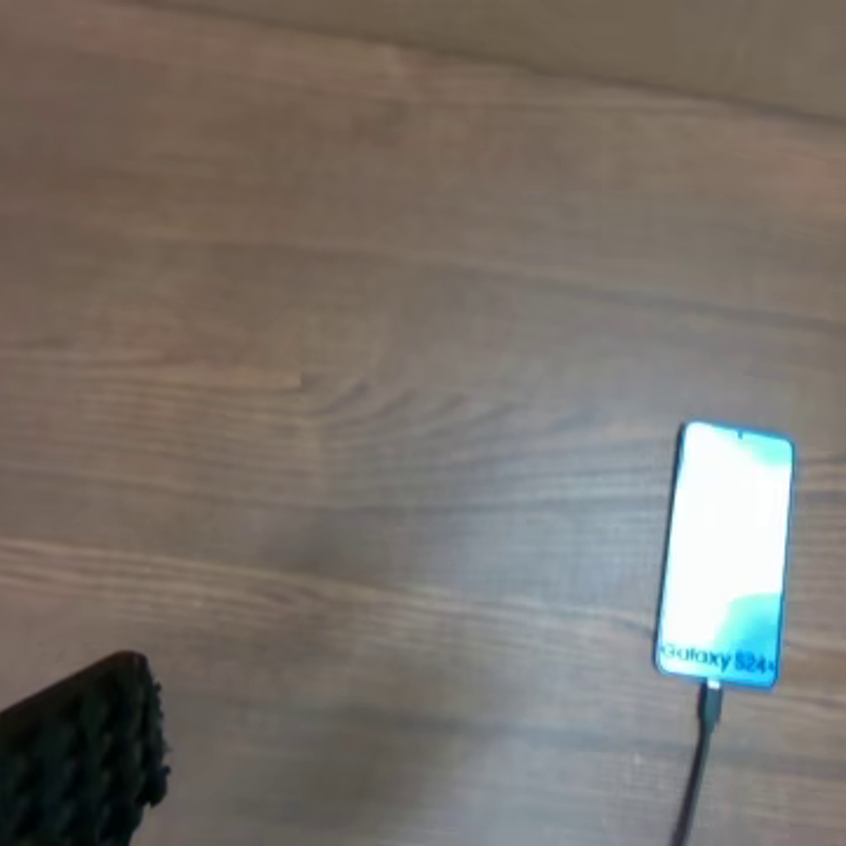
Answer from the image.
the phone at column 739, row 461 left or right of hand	Right
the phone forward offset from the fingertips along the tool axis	36 cm
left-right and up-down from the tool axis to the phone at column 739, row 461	14 cm right; 16 cm down
